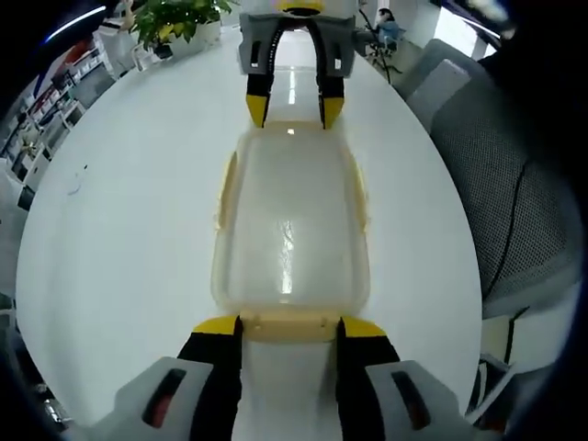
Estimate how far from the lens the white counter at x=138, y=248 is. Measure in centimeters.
14.0
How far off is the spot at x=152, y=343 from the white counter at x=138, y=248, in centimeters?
8.7
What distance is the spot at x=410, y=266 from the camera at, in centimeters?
13.7
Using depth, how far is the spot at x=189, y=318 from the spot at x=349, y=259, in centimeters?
12.9
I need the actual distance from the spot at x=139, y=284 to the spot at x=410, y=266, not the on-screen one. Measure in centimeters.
23.2
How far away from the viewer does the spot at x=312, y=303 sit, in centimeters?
12.7
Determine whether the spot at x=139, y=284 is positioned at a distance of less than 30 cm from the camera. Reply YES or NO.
YES.
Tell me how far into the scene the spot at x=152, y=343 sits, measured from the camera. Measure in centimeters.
10.7
